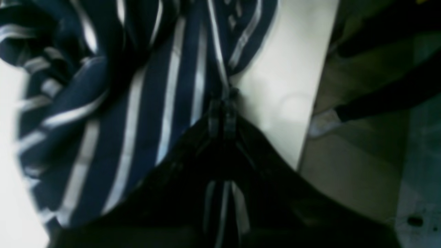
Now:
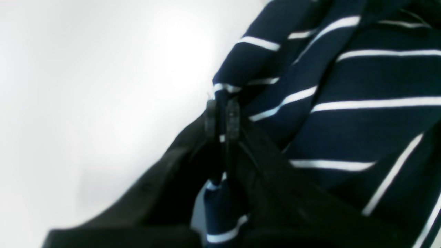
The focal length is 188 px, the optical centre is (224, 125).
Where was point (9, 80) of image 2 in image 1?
out of view
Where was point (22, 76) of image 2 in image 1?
out of view
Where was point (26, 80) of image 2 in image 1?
out of view
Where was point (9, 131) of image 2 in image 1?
out of view
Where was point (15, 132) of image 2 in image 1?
out of view
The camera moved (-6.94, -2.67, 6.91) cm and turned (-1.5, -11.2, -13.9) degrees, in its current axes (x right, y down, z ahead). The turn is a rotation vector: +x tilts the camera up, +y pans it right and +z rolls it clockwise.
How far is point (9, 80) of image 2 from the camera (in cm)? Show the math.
In image 1: out of view, so can't triangulate
Estimated depth ≈ 12.2 cm
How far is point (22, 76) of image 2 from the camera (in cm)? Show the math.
In image 1: out of view, so can't triangulate
Estimated depth ≈ 12.3 cm
